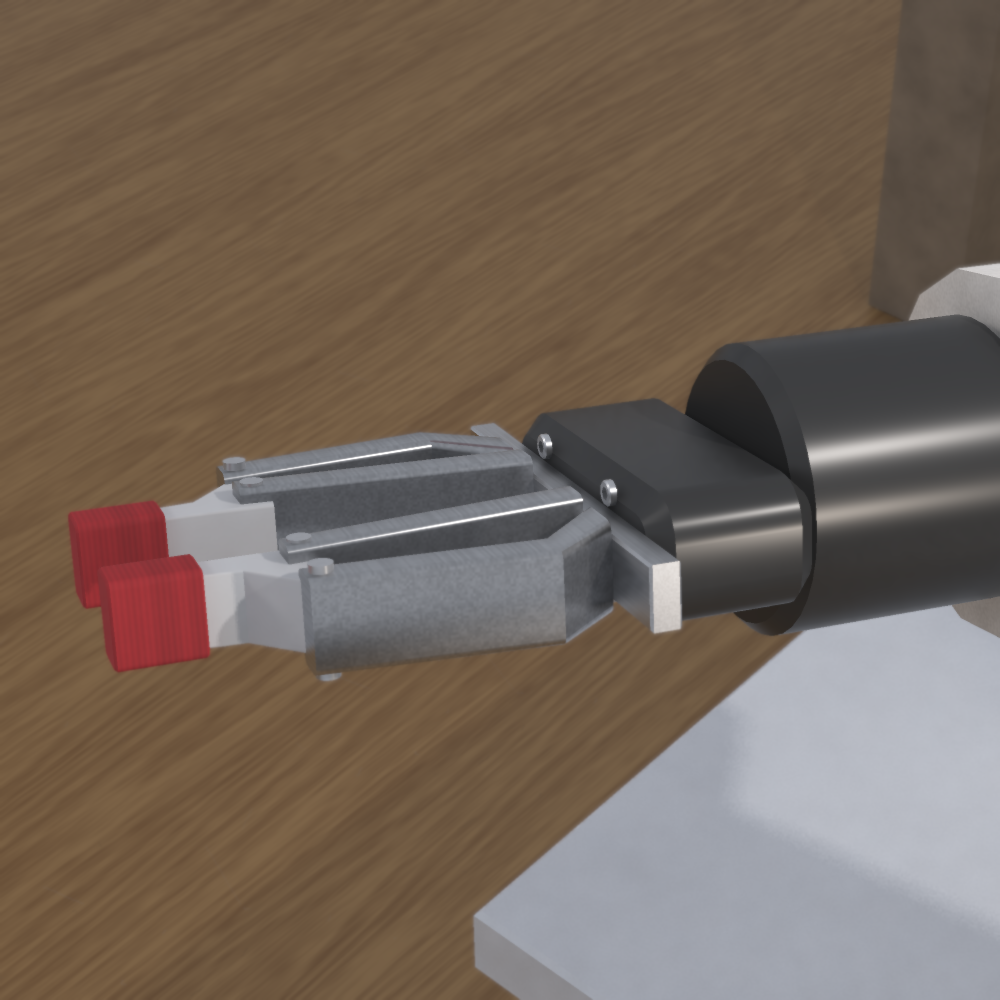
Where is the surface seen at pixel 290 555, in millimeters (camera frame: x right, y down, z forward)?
(-37, 10, 381)

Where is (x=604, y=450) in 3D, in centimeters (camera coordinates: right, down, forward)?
(2.0, -0.9, 42.0)

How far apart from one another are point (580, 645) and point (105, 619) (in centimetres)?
136.2

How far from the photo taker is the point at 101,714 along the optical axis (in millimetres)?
1679

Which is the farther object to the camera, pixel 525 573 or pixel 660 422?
pixel 660 422

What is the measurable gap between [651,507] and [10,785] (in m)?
1.31

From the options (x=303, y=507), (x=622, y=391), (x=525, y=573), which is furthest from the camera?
(x=622, y=391)

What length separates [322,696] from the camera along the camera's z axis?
1691 mm

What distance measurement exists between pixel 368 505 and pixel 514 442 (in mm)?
42

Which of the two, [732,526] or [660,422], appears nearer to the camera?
[732,526]

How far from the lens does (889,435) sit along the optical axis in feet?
1.35

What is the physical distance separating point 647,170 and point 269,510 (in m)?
1.92

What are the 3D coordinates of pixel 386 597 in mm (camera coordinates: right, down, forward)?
(-19, 17, 371)

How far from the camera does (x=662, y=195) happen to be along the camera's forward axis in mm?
2254

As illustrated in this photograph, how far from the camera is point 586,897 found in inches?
27.89

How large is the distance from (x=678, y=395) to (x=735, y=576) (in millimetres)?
1600

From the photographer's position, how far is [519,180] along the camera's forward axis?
7.484 feet

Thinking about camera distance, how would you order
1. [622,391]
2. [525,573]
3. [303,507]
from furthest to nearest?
[622,391], [303,507], [525,573]

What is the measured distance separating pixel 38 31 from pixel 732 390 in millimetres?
2268

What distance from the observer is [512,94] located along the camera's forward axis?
2.42 meters

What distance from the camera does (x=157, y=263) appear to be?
7.113ft

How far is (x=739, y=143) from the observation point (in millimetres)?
2334
